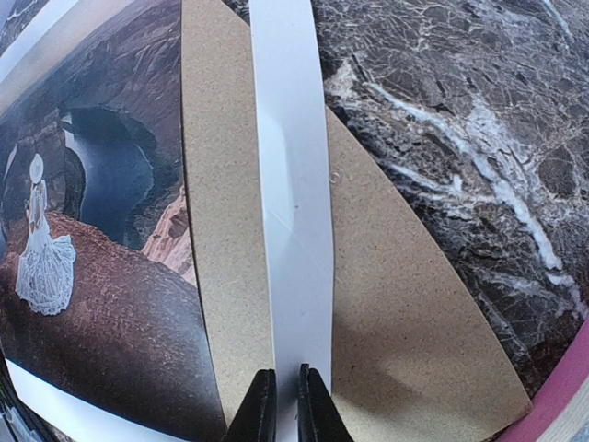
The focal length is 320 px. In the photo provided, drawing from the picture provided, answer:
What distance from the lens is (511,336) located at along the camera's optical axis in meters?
0.085

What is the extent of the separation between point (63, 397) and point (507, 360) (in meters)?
0.278

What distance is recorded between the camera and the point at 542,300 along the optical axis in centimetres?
8.1

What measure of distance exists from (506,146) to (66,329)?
0.250 metres

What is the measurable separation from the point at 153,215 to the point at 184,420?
0.101 meters

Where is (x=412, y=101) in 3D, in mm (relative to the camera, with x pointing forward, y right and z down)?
(97, 43, -41)

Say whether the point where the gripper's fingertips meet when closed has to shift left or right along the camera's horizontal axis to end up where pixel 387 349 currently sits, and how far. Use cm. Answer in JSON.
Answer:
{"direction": "right", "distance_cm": 3.4}

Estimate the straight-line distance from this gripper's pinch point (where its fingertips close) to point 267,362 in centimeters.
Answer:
2.0

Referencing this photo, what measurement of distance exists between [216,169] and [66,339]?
162 mm

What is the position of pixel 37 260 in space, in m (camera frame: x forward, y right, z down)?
(0.177, -0.179, 0.028)

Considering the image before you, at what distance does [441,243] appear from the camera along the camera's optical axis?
0.310ft

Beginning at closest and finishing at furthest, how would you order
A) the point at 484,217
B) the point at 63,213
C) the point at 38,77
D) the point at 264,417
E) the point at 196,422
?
the point at 264,417
the point at 484,217
the point at 196,422
the point at 63,213
the point at 38,77

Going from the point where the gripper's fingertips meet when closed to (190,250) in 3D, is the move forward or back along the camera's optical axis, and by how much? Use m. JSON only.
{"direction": "forward", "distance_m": 0.029}

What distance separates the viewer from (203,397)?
124 mm

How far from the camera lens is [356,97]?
0.103 metres

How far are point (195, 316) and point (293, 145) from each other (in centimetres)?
7.8

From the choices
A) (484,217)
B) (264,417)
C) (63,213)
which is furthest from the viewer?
(63,213)

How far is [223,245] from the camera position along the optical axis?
11.8 cm

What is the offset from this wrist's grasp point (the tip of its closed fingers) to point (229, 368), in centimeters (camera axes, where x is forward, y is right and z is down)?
(2.5, -2.4, 0.8)

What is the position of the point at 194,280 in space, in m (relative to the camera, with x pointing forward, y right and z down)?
(0.122, -0.037, 0.024)

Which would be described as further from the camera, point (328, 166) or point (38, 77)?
point (38, 77)

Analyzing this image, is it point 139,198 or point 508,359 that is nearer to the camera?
point 508,359

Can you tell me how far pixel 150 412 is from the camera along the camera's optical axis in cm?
13.7

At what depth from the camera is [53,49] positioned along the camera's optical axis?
177 mm

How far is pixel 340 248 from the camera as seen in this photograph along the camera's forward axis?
0.102 metres

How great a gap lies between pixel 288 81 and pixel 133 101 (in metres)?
0.082
